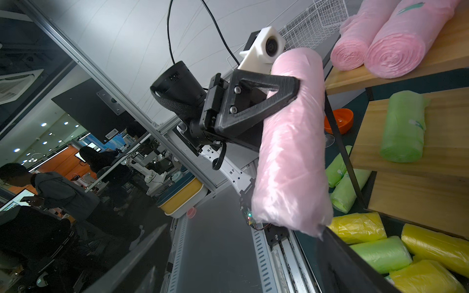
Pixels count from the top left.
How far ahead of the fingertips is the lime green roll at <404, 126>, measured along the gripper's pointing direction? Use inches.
about 8.1in

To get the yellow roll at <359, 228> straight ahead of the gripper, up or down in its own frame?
down

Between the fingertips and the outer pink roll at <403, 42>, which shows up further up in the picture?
the outer pink roll at <403, 42>

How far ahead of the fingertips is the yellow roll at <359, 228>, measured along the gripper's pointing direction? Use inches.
about 7.3in

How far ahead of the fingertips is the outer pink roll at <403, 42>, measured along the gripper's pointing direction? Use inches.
about 5.0in

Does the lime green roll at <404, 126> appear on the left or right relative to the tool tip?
right

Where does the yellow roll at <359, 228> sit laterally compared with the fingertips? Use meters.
right 0.262m

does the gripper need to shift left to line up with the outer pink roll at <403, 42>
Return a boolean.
false

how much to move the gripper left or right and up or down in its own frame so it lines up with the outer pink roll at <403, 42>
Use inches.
right 6.4in, up 3.9in

